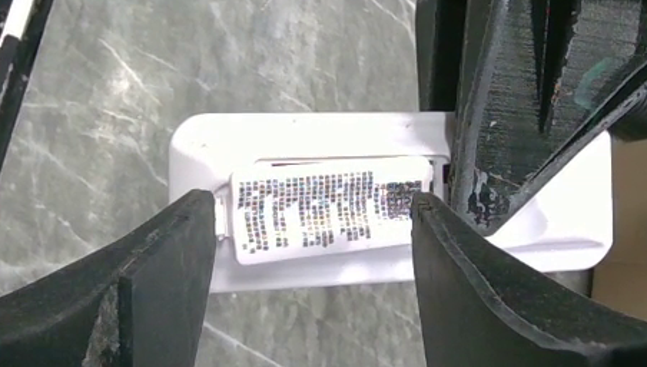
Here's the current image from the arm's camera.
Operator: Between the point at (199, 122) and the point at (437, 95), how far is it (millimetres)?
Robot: 78 mm
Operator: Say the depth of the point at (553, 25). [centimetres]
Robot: 16.6 cm
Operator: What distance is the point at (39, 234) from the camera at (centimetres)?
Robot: 34.6 cm
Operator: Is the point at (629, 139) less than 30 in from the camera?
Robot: Yes
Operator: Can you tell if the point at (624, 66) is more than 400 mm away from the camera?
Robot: No
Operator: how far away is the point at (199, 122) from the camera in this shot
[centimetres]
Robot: 16.6 cm
